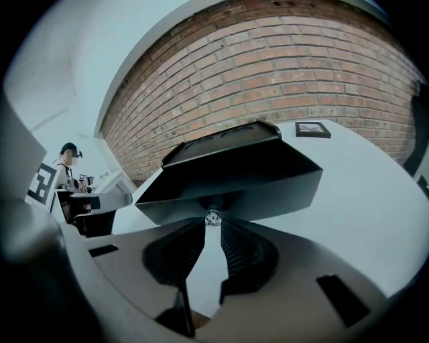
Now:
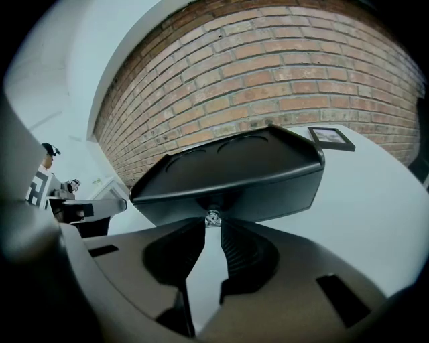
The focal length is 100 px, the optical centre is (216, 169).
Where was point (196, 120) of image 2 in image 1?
[201, 118]
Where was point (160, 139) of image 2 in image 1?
[169, 134]
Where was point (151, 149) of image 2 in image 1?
[160, 143]
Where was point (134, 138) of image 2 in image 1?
[143, 134]
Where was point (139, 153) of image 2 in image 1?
[148, 147]
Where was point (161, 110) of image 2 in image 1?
[171, 109]
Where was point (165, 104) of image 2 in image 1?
[174, 103]
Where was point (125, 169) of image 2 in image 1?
[131, 164]
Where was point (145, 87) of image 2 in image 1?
[156, 88]
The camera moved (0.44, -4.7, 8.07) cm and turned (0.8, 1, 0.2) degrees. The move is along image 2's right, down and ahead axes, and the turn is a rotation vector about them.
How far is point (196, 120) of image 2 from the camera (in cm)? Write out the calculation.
Match in image 1: (201, 118)
Lens distortion: small
With the camera's turn undone = (201, 118) rotated by (-0.8, -1, -0.2) degrees = (199, 120)
Parallax in x = 199 - 196 = 3 px, too small to triangulate
Depth by eye ≈ 45.4 cm
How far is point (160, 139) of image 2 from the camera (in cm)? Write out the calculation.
Match in image 1: (169, 134)
Lens distortion: too large to triangulate
Depth by eye ≈ 57.8 cm
